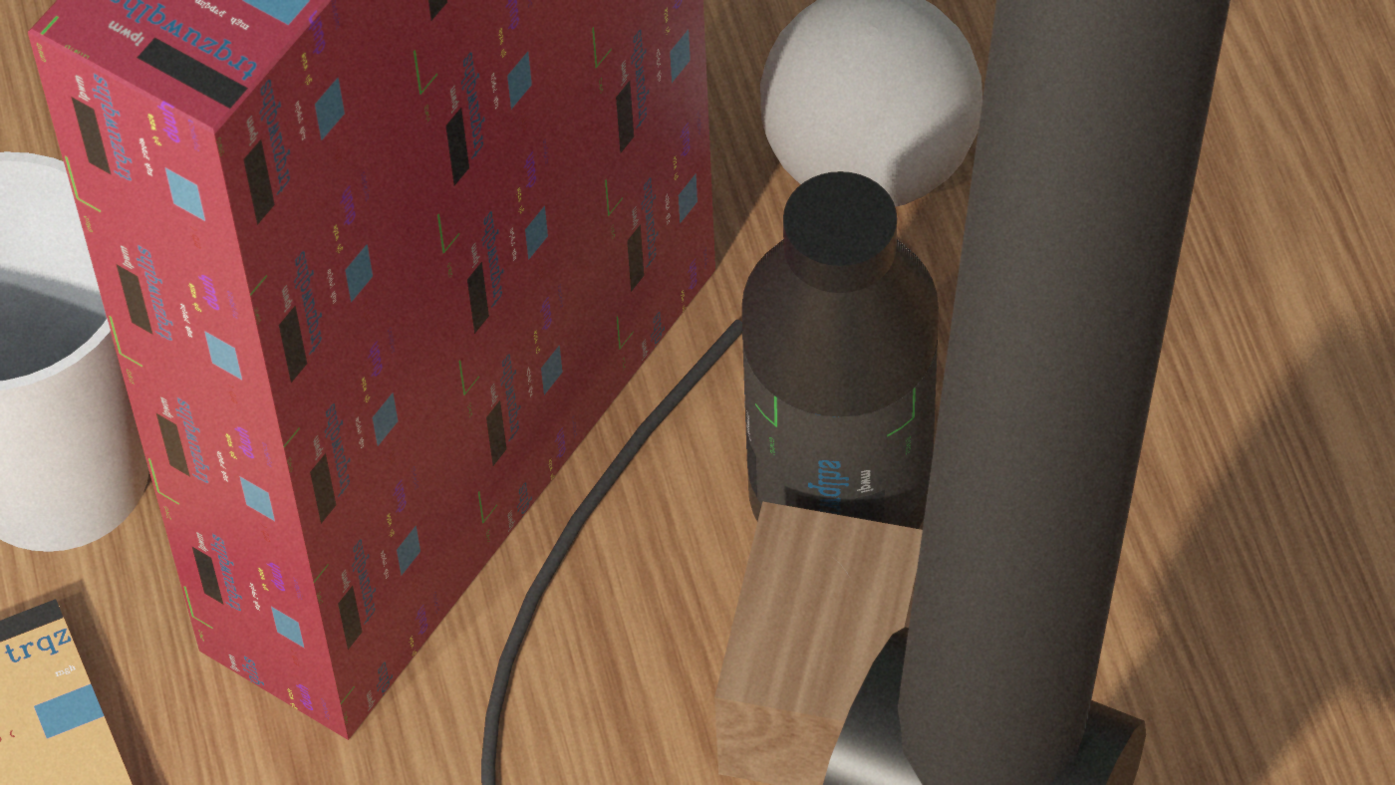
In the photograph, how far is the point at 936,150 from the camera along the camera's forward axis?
1219 millimetres

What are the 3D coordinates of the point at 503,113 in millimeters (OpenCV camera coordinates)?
(-49, -71, 1052)

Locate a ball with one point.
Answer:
(872,95)

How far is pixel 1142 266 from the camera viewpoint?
0.834m

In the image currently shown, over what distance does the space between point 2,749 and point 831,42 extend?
0.314m

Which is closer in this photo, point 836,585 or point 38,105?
point 836,585

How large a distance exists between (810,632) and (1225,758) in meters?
0.126

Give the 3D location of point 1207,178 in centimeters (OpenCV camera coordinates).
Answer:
(15.5, -6.5, 126.2)

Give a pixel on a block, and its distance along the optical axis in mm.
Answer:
(807, 638), 1130 mm

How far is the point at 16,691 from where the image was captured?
1.168m

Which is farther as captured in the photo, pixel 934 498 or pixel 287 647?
pixel 287 647

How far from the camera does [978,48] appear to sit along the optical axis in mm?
1291

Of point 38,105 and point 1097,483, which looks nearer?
point 1097,483

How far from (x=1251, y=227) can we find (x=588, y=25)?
0.884 feet

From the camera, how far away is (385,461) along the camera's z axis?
109.4 centimetres

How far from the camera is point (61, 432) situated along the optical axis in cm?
114.0

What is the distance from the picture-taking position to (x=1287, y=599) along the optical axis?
3.889 feet

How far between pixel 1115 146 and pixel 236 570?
1.270 ft

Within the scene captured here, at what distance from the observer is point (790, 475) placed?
1.158 meters
